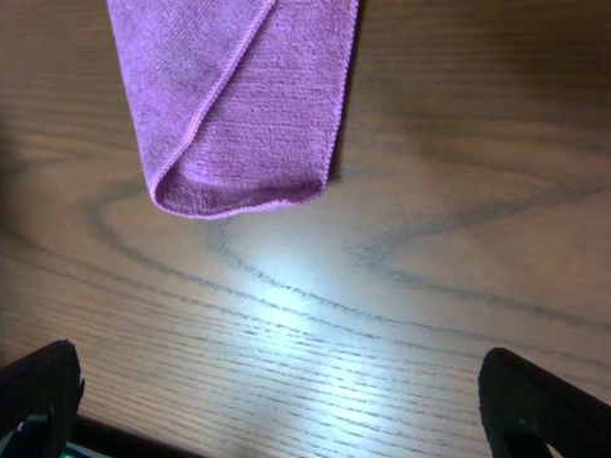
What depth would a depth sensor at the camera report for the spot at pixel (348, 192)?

Approximately 8.8 in.

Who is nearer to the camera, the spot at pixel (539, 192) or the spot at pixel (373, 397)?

The closer one is the spot at pixel (539, 192).

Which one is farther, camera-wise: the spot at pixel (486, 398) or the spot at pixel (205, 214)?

The spot at pixel (205, 214) is deeper.

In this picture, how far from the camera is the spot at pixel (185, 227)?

10.1 in, roughly.

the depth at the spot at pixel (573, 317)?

8.0 in or so.

